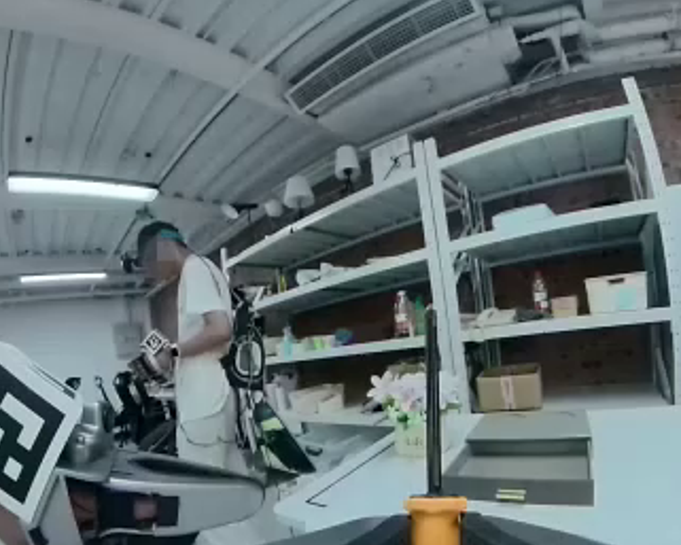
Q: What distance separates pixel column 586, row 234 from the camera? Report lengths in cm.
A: Maybe 127.7 centimeters.
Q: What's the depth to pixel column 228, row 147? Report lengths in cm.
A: 301.3 centimeters, roughly.
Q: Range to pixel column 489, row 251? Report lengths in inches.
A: About 59.9 inches from the camera.
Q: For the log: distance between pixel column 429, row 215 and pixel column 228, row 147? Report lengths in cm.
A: The distance is about 222.1 centimeters.
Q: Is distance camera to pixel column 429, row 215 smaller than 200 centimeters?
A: Yes
